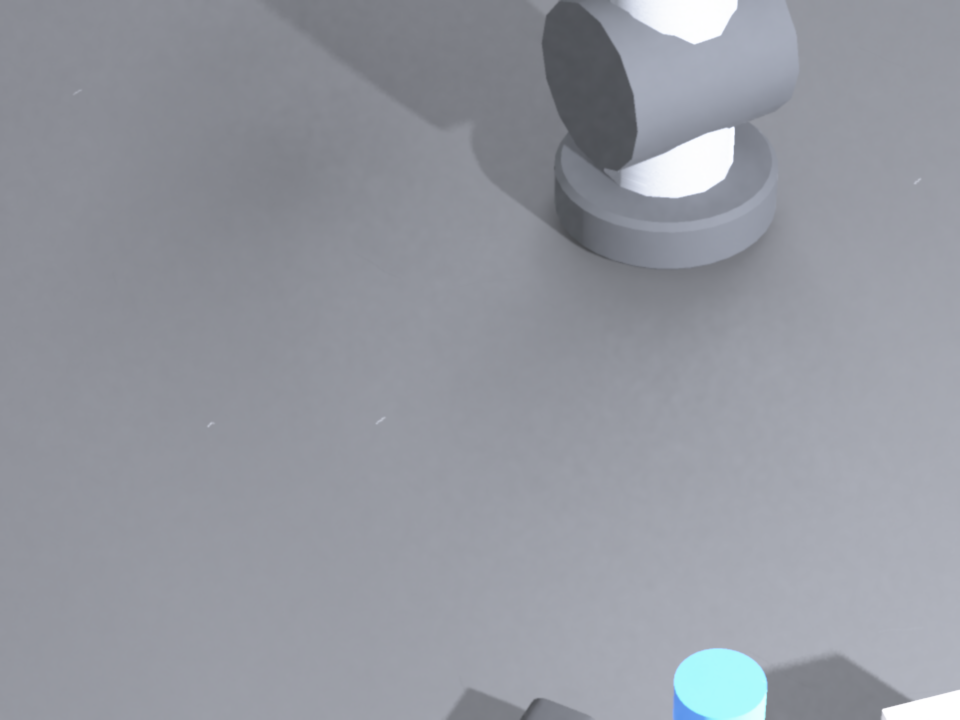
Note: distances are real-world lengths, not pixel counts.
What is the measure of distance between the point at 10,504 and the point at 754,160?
0.48 m

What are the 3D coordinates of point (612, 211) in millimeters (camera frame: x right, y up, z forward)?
(77, 87, 1421)

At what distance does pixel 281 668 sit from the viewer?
120.6 cm

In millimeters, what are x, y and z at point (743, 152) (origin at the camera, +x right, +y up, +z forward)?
(158, 124, 1461)

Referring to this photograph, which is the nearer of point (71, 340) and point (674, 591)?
point (674, 591)

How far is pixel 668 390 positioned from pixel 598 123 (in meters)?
0.16

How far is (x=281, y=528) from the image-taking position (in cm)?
128.0

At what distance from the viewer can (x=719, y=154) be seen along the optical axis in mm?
1426

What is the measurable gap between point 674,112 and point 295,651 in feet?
1.24

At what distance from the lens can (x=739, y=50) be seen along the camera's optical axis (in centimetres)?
137.2

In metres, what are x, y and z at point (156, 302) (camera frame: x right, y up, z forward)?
(-0.189, 0.034, 1.424)

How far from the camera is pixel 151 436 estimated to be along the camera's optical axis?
1.34 meters

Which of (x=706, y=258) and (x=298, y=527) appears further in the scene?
(x=706, y=258)

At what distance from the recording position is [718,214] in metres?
1.42

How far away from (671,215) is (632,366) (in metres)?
0.10

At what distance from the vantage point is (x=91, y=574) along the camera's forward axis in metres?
1.26

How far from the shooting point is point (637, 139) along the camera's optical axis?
53.68 inches

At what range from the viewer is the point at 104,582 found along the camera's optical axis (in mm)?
1254

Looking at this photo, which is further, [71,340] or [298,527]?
[71,340]

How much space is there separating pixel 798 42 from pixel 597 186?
9.69 inches

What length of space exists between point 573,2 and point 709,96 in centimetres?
9.3
